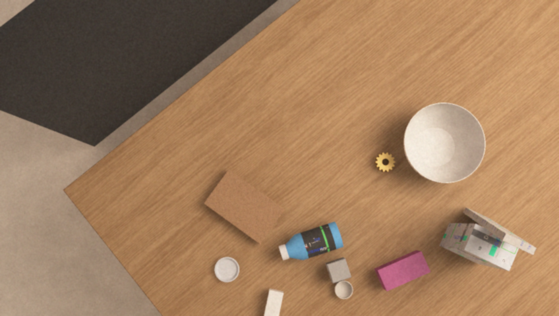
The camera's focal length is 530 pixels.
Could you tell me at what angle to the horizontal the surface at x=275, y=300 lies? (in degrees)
0°
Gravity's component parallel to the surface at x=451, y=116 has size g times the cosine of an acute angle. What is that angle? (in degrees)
35°
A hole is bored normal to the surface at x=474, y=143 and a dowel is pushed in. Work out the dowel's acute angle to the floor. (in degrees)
27°
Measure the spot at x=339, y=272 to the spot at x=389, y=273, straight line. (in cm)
10 cm
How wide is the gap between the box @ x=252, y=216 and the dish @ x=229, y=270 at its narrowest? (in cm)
6 cm
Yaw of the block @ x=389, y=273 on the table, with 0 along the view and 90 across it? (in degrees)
67°
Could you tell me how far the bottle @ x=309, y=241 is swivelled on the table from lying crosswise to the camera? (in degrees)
18°
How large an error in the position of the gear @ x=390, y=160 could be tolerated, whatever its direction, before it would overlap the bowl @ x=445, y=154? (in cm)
3 cm
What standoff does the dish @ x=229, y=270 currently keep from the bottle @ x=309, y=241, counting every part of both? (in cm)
9 cm
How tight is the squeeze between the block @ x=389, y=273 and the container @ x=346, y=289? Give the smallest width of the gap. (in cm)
6 cm
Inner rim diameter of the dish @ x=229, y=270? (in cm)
5 cm
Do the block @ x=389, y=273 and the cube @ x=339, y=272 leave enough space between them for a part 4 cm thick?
yep
